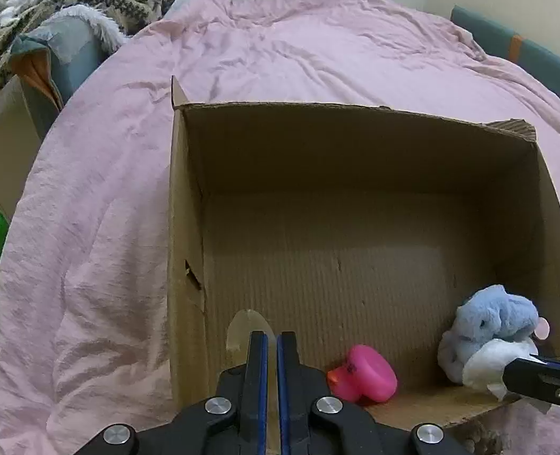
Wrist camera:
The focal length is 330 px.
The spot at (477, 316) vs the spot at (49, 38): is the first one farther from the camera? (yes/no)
no
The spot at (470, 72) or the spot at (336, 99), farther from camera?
My answer is the spot at (470, 72).
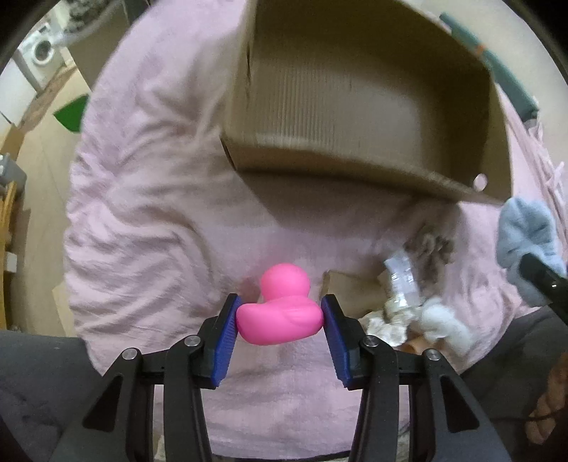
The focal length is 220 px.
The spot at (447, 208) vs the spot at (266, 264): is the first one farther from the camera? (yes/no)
yes
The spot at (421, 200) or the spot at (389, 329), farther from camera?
My answer is the spot at (421, 200).
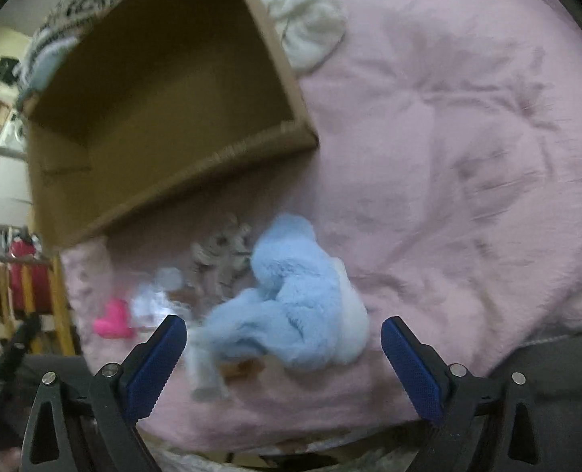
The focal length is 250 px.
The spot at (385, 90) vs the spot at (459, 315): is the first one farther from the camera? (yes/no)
yes
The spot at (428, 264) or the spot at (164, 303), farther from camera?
My answer is the spot at (164, 303).
